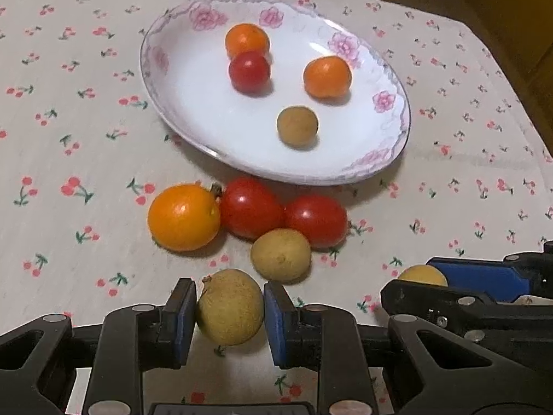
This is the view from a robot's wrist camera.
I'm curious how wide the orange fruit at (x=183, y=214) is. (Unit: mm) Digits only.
35
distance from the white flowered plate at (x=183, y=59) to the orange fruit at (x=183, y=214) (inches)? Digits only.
5.2
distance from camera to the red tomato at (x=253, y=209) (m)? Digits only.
0.206
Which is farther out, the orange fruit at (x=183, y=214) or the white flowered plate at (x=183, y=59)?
white flowered plate
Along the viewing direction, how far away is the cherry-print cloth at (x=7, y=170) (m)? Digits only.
0.213
